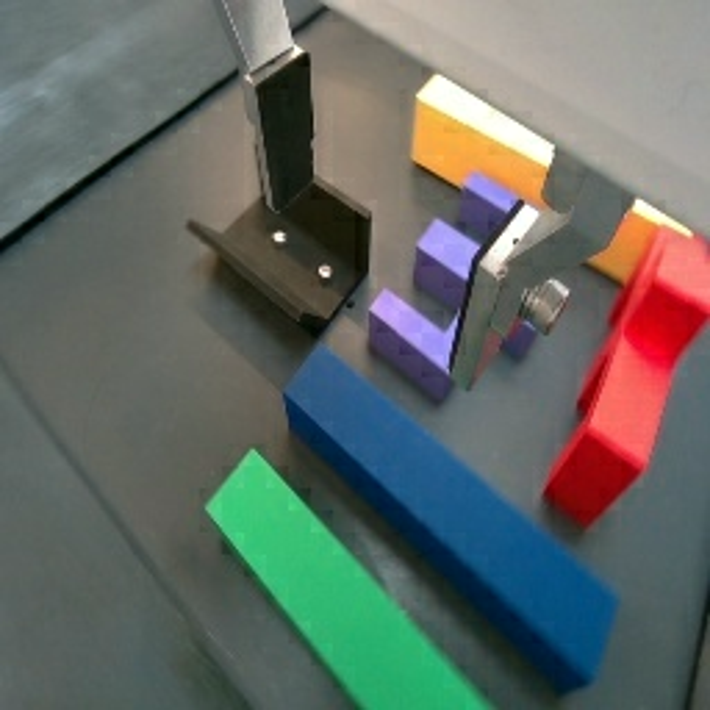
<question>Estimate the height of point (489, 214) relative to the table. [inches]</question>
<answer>around 0.8 inches</answer>
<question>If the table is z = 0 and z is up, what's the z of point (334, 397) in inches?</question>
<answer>around 1.4 inches</answer>
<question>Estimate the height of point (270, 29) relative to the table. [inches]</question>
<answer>around 7.9 inches</answer>
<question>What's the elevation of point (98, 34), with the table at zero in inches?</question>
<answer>around 2.5 inches</answer>
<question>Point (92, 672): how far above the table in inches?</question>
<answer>around 0.9 inches</answer>
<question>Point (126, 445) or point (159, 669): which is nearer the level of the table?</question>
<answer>point (126, 445)</answer>
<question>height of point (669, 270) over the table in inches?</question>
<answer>around 3.9 inches</answer>
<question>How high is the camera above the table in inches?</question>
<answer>around 10.6 inches</answer>
